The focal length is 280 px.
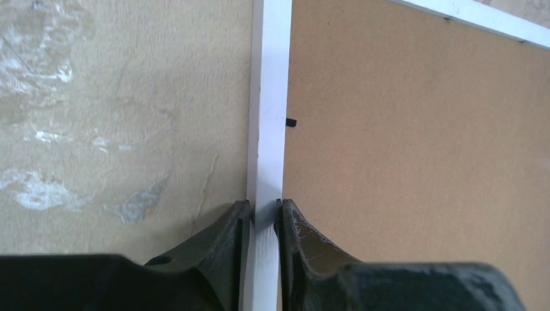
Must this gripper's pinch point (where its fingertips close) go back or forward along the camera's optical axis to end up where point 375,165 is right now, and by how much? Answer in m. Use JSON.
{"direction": "forward", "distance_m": 0.040}

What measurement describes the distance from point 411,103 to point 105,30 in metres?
0.184

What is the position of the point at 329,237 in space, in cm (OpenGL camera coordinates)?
(3.2, -5.1, -17.9)

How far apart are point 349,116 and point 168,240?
0.408ft

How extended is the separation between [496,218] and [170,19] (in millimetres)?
316

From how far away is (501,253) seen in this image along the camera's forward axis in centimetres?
27.7

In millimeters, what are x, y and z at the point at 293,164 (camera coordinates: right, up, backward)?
(8, -3, -161)

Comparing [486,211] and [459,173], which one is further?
[486,211]

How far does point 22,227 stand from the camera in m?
0.115

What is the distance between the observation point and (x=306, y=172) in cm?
16.6

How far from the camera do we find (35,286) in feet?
0.102

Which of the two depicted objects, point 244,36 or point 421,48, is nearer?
point 244,36

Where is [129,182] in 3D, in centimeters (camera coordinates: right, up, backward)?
(-7.0, -1.1, -13.0)

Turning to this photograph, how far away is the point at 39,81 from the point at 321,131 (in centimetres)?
13.4

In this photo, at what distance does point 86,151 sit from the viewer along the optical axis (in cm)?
12.1

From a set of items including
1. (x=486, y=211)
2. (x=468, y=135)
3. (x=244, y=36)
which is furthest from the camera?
(x=486, y=211)

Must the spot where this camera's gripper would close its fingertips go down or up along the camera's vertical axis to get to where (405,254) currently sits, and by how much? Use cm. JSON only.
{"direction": "down", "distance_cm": 5.0}

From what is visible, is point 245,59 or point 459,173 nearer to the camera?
point 245,59

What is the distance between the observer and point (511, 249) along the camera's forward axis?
0.285 m

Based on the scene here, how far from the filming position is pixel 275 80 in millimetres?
146

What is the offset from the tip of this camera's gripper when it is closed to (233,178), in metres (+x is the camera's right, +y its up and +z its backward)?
(-0.017, 0.014, -0.003)

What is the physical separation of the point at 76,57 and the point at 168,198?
0.072m

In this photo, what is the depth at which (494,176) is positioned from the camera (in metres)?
0.252

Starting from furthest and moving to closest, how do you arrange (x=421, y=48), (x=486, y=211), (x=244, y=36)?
(x=486, y=211), (x=421, y=48), (x=244, y=36)

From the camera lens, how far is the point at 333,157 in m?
0.173

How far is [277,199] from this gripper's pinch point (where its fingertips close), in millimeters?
11

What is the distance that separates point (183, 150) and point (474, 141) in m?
0.231
